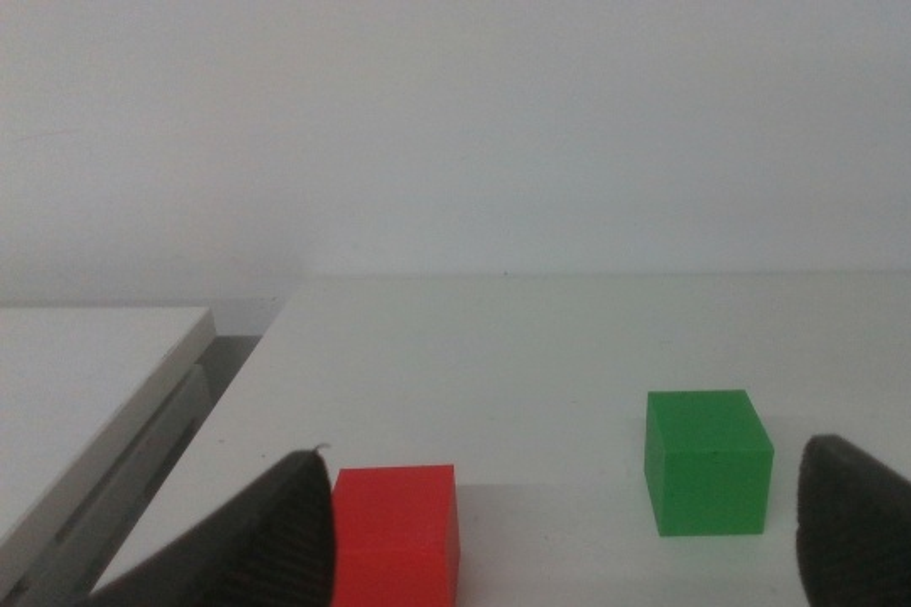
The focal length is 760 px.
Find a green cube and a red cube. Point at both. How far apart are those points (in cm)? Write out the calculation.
Green cube: pixel (706, 439), depth ≈ 36.4 cm
Red cube: pixel (395, 503), depth ≈ 32.4 cm
Gap across the image ≈ 14.2 cm
Depth gap = 36.4 - 32.4 = 4.0 cm
Total distance = √(gap across the image² + depth gap²) = √(14.2² + 4.0²) = 14.8 cm
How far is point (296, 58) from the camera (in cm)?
57.4
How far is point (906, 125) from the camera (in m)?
0.608
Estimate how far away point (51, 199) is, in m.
0.620
